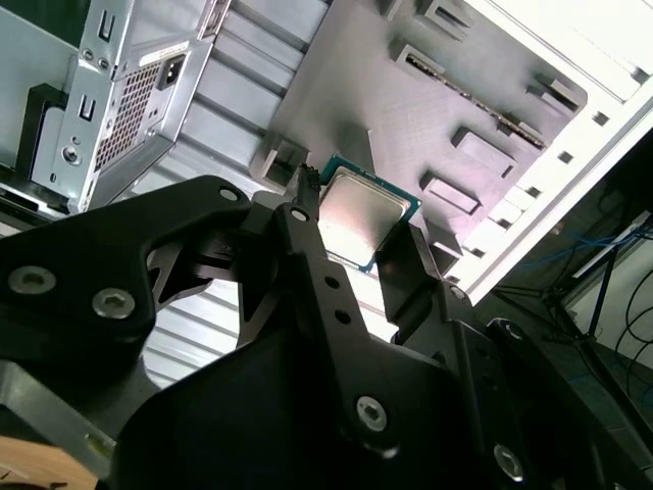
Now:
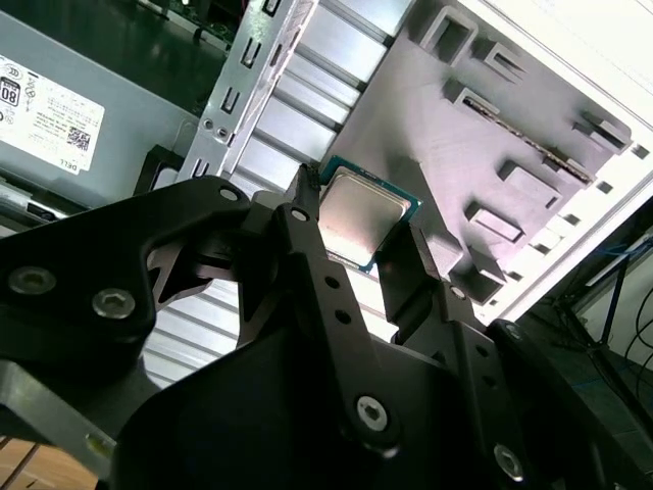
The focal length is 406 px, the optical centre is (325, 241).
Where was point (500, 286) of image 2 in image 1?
[456, 259]
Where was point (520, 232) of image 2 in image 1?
[477, 203]
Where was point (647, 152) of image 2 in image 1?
[607, 119]
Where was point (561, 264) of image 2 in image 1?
[524, 240]
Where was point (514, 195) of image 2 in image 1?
[470, 164]
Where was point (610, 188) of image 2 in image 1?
[571, 158]
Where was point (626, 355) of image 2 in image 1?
[617, 349]
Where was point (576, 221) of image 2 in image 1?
[538, 193]
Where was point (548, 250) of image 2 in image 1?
[509, 225]
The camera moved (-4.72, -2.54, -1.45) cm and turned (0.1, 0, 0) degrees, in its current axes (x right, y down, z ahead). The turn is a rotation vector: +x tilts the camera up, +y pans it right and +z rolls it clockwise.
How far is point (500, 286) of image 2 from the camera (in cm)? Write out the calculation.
In image 1: (456, 259)
Lens distortion: small
Without the rotation = (456, 259) rotated by (-0.1, 0, 0) degrees = (456, 260)
Shift in x = 456 - 500 = -44 px
Pixels from centre = 456 - 325 = 131 px
Depth = (focal length × move right - pixels from centre × move ahead) / shift = (406 × (-4.72) - 131 × (-1.45)) / (-44) = (-1916.32 - (-189.95)) / (-44) = -1726.37 / (-44) = 39.2 cm
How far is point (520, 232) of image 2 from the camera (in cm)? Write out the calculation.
In image 1: (477, 203)
Lens distortion: small
Without the rotation = (477, 203) rotated by (-0.1, 0, 0) degrees = (477, 204)
Shift in x = 477 - 520 = -43 px
Pixels from centre = 477 - 325 = 152 px
Depth = (focal length × move right - pixels from centre × move ahead) / shift = (406 × (-4.72) - 152 × (-1.45)) / (-43) = (-1916.32 - (-220.4)) / (-43) = -1695.92 / (-43) = 39.4 cm
